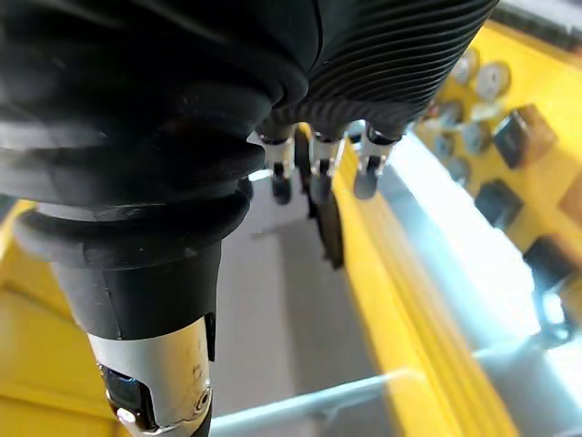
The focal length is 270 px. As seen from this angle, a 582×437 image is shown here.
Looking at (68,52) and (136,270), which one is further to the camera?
(136,270)

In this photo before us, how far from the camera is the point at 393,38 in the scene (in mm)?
68

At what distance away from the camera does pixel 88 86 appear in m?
0.043

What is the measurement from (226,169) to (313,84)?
0.043 m

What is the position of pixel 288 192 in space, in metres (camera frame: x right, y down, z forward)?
(0.004, -0.024, 0.170)

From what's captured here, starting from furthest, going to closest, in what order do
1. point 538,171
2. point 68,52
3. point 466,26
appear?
point 538,171 → point 466,26 → point 68,52

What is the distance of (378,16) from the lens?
6.1 cm

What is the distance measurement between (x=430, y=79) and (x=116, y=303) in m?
0.109

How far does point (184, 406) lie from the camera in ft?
0.303

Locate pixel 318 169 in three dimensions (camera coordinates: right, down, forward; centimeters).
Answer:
(2.2, -3.7, 16.7)

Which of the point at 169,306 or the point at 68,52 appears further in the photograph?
the point at 169,306

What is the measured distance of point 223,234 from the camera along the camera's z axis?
2.73 inches

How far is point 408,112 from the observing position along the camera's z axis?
9.6 centimetres

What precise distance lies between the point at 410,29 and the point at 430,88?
26 mm

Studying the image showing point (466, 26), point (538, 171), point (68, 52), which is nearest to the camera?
point (68, 52)

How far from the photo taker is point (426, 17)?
2.48 inches

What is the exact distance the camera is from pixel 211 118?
0.057 metres

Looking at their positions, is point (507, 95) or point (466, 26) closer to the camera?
point (466, 26)

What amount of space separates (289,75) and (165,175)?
3.5 cm

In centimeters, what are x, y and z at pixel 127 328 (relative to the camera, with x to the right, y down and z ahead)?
(-4.3, 2.7, 7.6)

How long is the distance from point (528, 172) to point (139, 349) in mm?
821

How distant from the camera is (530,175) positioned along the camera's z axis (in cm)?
61.1
